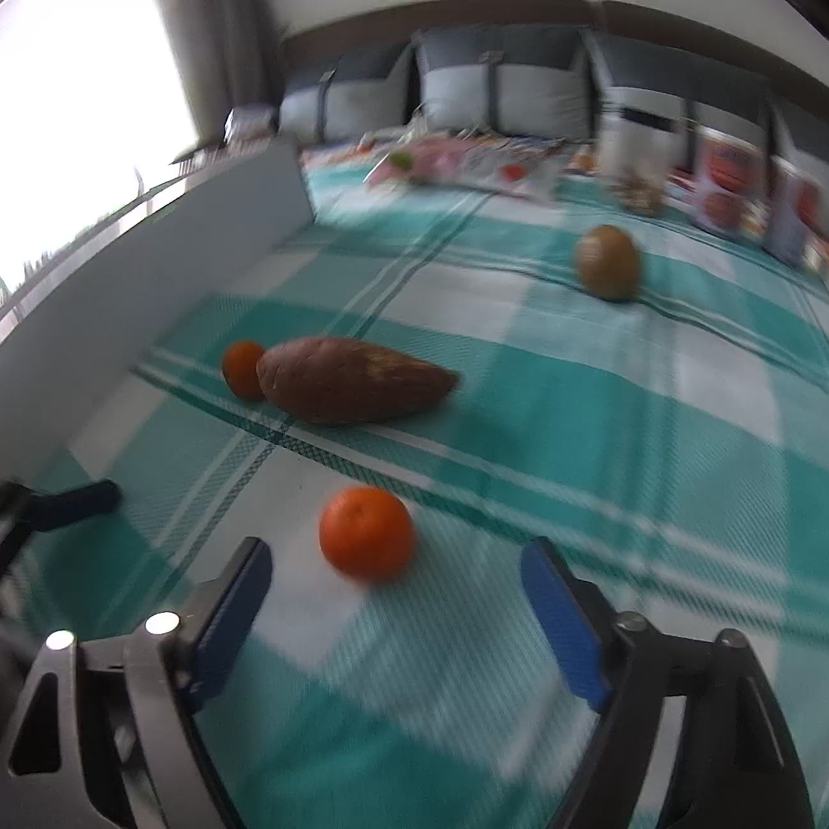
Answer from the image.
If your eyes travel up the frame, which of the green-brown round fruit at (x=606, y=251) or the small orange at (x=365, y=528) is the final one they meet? the green-brown round fruit
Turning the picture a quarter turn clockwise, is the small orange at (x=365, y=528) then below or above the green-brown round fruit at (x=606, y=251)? above
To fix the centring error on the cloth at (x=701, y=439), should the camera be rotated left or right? right
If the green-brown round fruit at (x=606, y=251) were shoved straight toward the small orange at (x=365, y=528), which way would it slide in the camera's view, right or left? left
